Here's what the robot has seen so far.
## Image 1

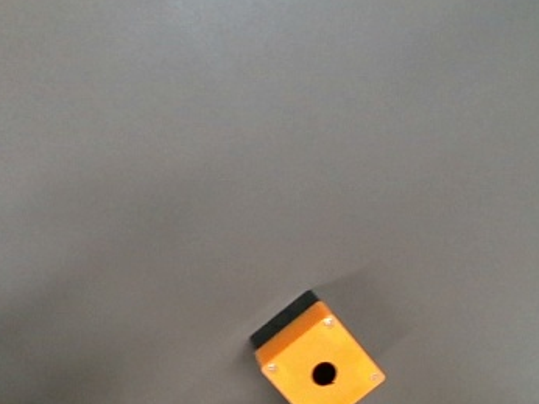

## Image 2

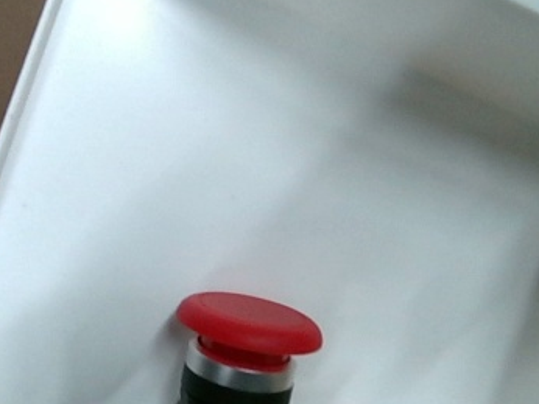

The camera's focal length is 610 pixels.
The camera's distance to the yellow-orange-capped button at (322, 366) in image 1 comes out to 49.1 cm.
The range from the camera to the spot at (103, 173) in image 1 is 48.0 cm.
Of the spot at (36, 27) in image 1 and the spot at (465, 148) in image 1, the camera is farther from the spot at (465, 148) in image 1.
